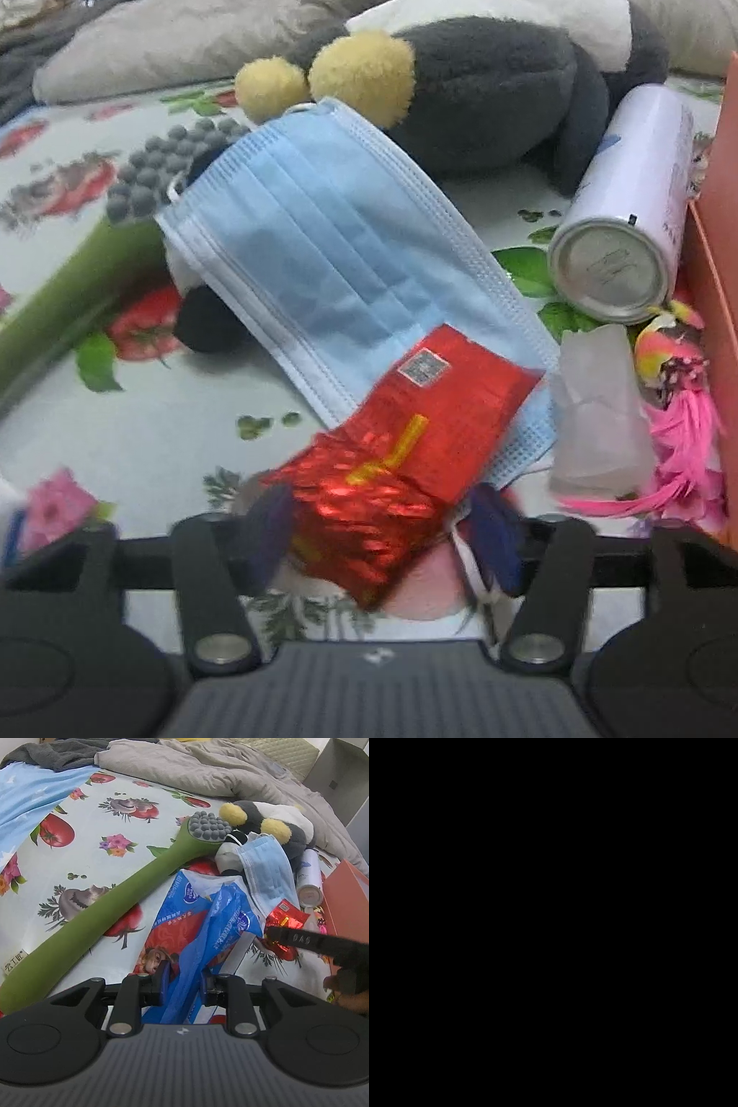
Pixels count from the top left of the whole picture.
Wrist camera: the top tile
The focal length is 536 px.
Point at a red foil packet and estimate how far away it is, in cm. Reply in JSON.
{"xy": [410, 455], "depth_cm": 17.4}
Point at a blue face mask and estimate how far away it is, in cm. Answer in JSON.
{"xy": [330, 239], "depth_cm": 20.3}
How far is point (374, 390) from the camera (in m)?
0.19
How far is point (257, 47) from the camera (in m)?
0.44
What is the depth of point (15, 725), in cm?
3.6
